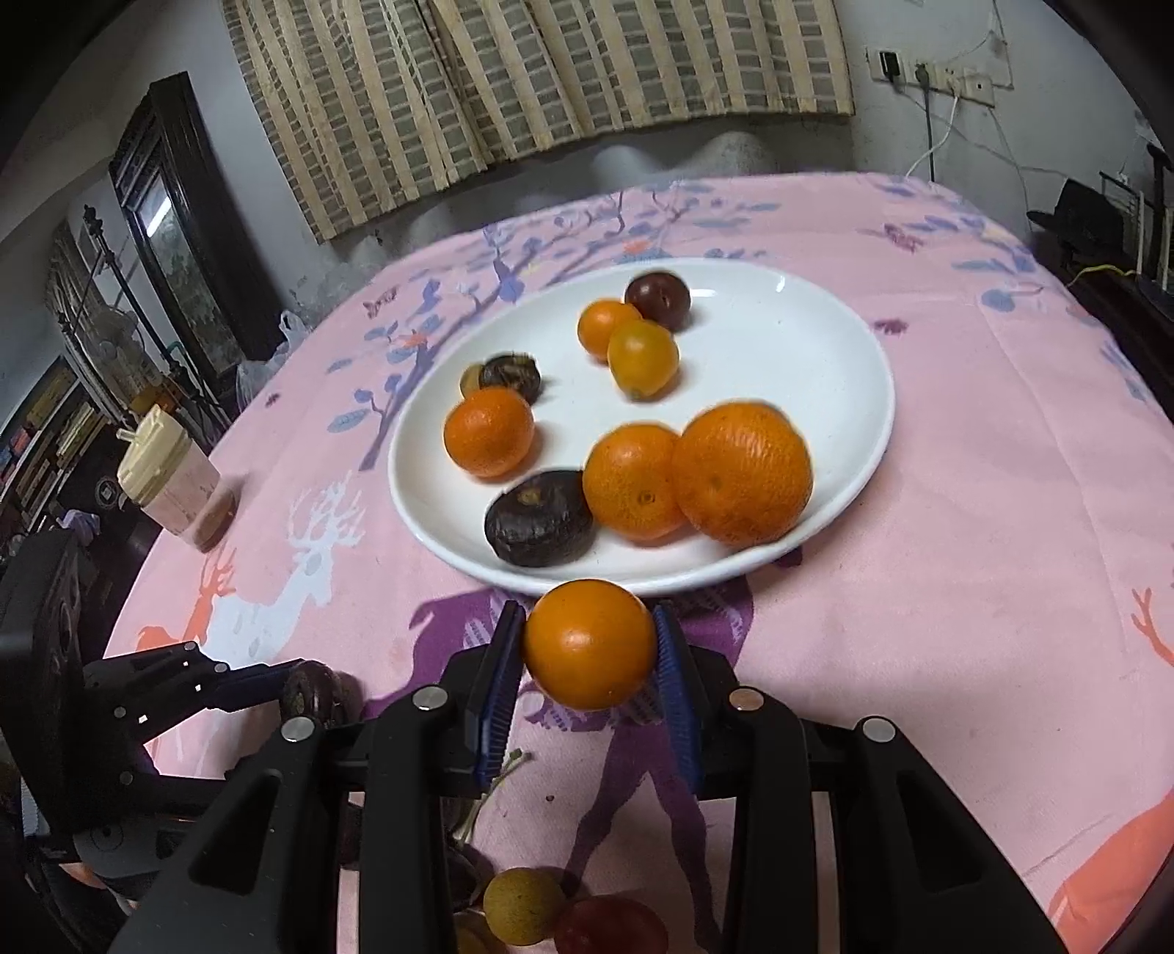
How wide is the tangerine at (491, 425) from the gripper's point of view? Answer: 4.4 cm
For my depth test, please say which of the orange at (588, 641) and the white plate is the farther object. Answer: the white plate
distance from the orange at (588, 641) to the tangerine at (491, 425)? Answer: 12.6 cm
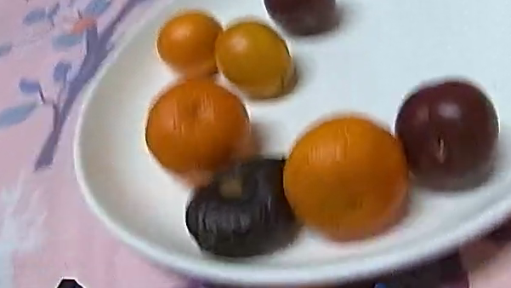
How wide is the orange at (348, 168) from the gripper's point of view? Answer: 4.2 cm
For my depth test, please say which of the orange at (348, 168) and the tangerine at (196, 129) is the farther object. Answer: the tangerine
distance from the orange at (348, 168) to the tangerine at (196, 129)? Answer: 7.5 cm
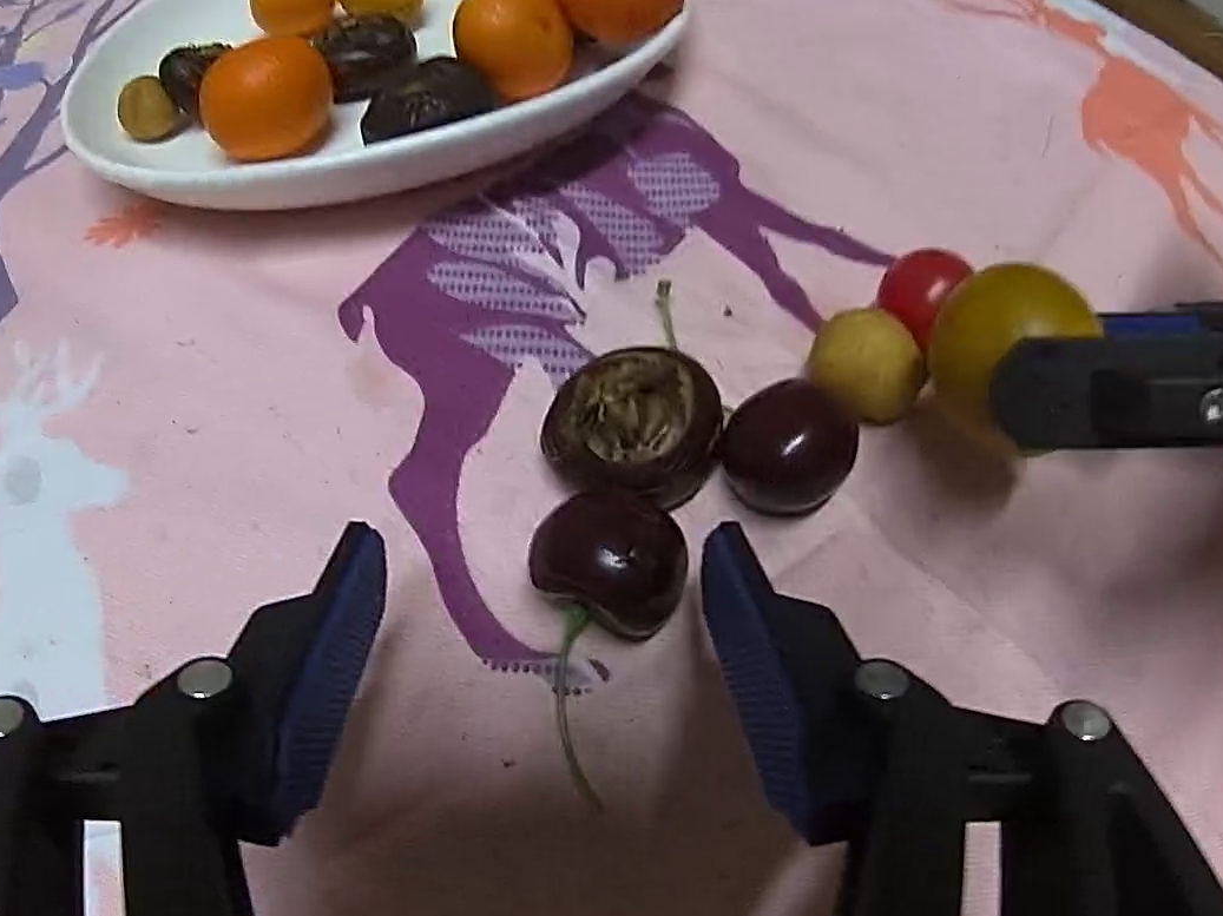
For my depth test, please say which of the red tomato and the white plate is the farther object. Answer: the white plate
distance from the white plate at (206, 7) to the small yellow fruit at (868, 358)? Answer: 33.2 cm
